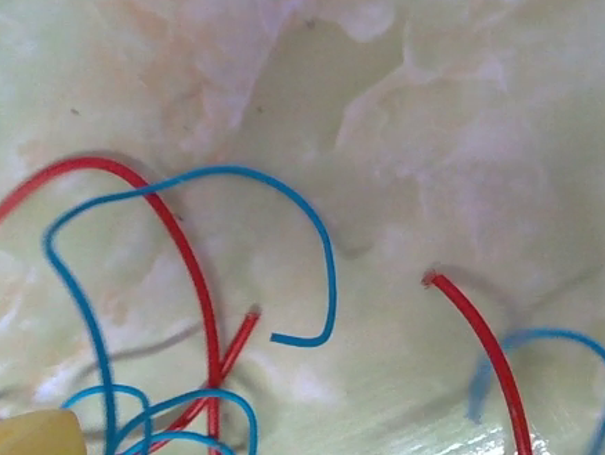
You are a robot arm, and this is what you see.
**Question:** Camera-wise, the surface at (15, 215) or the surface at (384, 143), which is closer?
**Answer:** The surface at (384, 143)

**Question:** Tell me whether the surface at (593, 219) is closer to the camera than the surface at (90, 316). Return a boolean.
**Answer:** True

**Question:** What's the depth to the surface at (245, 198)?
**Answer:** Roughly 5.6 inches

